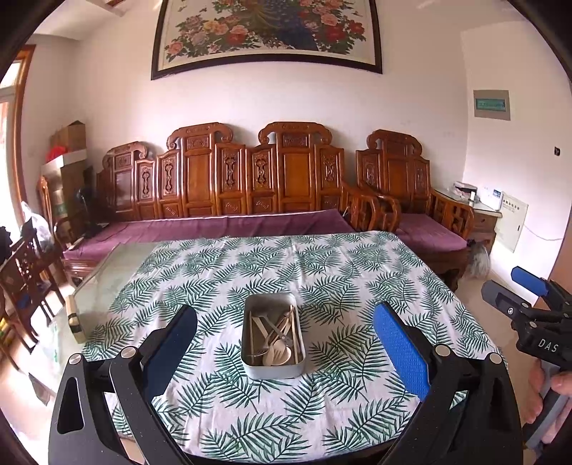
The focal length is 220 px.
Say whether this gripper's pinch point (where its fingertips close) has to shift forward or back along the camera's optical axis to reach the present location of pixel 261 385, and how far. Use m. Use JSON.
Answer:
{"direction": "forward", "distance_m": 0.232}

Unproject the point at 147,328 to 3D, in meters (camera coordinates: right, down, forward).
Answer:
(-0.364, 0.224, 0.462)

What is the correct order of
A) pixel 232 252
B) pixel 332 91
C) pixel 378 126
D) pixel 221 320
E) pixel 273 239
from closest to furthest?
pixel 221 320, pixel 232 252, pixel 273 239, pixel 332 91, pixel 378 126

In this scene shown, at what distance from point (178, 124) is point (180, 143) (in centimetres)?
16.7

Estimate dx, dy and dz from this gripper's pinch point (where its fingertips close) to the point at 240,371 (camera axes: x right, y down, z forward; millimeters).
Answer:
(-93, 226, 259)

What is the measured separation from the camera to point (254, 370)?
354 millimetres

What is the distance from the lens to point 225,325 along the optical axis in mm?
503

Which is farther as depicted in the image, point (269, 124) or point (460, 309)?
point (269, 124)

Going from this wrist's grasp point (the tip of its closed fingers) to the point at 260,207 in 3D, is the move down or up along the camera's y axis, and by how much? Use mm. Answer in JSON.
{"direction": "up", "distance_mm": 287}

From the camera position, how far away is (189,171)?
1446 mm

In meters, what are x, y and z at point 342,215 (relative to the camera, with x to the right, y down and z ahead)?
(0.393, -0.195, 1.495)

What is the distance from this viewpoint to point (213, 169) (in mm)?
1454

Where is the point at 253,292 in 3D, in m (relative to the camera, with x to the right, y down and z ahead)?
(-0.094, 0.140, 0.621)

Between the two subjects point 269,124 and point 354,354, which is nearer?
point 354,354

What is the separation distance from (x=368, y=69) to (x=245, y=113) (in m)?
1.027

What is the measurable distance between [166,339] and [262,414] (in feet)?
1.131

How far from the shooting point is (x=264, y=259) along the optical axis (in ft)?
2.555

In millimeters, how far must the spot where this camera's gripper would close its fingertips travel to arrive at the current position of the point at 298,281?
543

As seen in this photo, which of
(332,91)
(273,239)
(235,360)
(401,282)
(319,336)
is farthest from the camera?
(332,91)

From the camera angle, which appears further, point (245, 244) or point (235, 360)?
point (245, 244)

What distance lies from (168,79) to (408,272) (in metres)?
1.984

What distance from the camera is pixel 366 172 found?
1526 mm

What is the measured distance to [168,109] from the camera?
4.207ft

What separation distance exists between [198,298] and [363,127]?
159.8 centimetres

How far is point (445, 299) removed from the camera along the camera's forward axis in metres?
0.549

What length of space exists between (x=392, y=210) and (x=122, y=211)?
6.615ft

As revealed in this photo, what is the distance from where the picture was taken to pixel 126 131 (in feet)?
4.245
